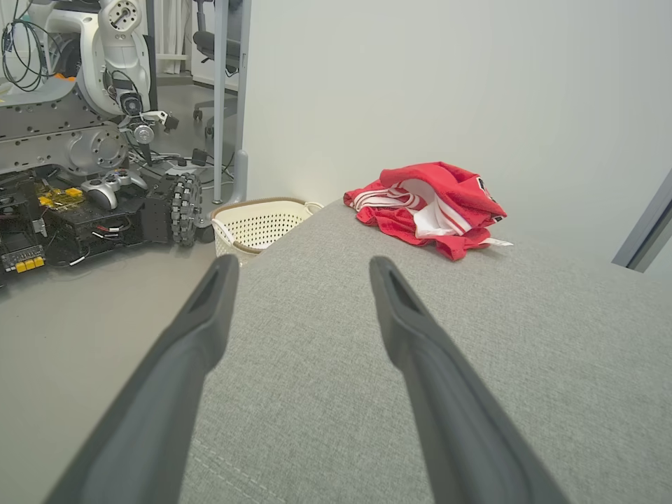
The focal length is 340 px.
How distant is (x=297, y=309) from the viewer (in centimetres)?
30.5

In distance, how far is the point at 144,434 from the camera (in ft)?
0.18

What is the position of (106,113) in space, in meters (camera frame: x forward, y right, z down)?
(0.824, -0.587, -0.355)

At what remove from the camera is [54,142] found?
0.78 metres

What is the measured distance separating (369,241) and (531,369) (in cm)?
21.3

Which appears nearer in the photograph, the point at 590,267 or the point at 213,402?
the point at 213,402

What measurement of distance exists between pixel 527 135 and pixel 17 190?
1.12 metres

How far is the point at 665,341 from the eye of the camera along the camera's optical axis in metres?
0.33

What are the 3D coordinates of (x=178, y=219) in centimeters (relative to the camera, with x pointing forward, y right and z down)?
(88.1, -41.7, -8.6)

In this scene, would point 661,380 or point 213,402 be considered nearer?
point 213,402

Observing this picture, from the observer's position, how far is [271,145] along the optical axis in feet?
3.27

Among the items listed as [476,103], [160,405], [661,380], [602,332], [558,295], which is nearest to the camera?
[160,405]

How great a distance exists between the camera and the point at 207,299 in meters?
0.08

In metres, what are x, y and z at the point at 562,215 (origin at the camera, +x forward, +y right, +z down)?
(0.755, 0.484, -0.077)

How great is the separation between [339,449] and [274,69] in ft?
3.04

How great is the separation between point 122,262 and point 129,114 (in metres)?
0.37

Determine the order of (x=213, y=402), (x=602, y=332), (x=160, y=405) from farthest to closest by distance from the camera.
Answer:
1. (x=602, y=332)
2. (x=213, y=402)
3. (x=160, y=405)

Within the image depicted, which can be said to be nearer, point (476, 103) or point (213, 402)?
point (213, 402)

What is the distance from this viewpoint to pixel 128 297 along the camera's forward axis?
760 millimetres

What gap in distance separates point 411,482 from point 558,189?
731mm

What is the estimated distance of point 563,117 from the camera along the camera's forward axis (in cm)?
68.4

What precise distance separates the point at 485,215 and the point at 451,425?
403 mm

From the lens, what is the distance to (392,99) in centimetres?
80.3
